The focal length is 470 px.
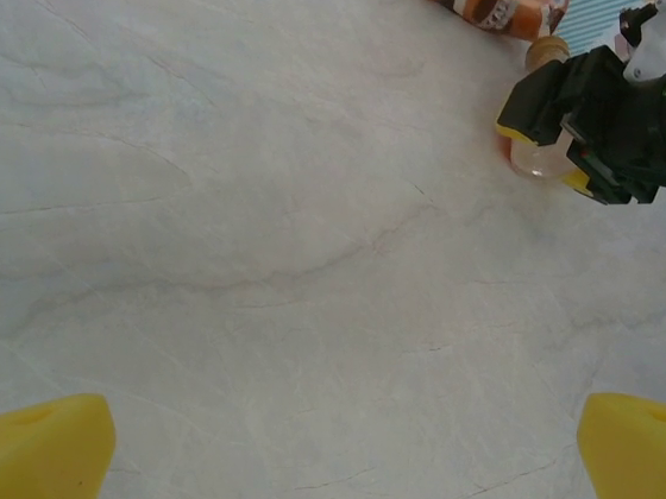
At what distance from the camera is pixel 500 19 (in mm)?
446

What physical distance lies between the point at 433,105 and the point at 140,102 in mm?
228

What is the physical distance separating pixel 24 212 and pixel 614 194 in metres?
0.367

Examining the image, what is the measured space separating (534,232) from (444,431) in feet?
0.618

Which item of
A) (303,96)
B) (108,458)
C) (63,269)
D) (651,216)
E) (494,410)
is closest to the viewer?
(108,458)

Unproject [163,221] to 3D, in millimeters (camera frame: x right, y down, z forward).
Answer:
(-87, -14, 242)

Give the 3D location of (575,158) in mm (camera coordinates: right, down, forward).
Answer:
(167, -63, 316)

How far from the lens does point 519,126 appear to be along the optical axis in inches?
13.06

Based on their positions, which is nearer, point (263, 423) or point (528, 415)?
point (263, 423)

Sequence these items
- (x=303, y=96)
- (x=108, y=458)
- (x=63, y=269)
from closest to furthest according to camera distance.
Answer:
(x=108, y=458), (x=63, y=269), (x=303, y=96)

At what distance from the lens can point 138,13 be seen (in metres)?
0.290

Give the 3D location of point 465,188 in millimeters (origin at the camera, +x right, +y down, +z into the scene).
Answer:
(102, -47, 356)

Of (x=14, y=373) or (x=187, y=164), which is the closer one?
(x=14, y=373)

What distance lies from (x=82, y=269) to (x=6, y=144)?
0.239 feet

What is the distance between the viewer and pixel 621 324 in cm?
37.0

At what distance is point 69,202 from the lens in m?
0.225

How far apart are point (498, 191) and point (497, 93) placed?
0.121 meters

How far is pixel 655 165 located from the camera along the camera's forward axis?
28.4cm

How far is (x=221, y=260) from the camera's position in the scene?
0.247m

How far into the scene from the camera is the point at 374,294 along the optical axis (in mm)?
279

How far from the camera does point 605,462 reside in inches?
3.35

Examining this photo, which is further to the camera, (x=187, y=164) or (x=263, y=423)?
(x=187, y=164)

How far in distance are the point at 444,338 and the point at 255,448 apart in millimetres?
132
